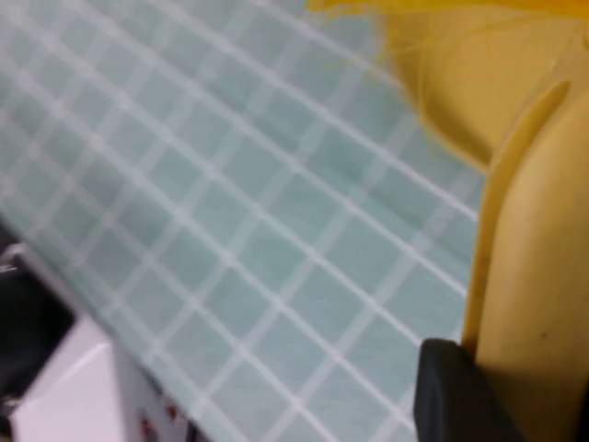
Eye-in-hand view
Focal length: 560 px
Prompt: What's the camera depth reading for the point at [288, 327]?
Response: 36.6 centimetres

Prompt: Along the viewing direction, how far away is the point at [586, 94]?
Response: 7.6 centimetres

Prompt: Distance of the point at [139, 372] from the lens?
Response: 41.1 centimetres

